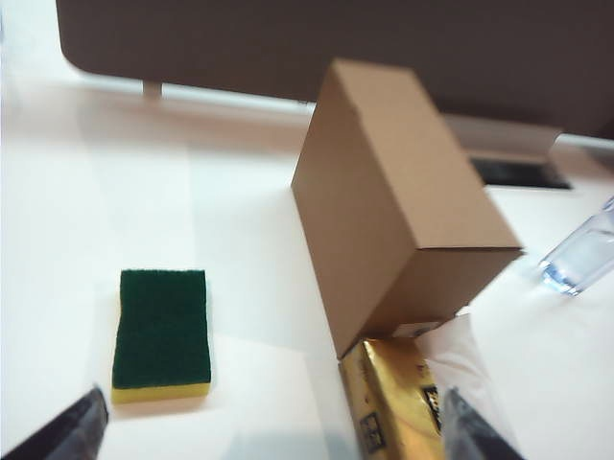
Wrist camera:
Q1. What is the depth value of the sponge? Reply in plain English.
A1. 346 mm from the camera.

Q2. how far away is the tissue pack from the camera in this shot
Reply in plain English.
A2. Around 332 mm.

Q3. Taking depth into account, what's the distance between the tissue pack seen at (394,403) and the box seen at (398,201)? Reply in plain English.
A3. It's about 154 mm.

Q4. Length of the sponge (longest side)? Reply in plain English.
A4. Roughly 106 mm at its longest.

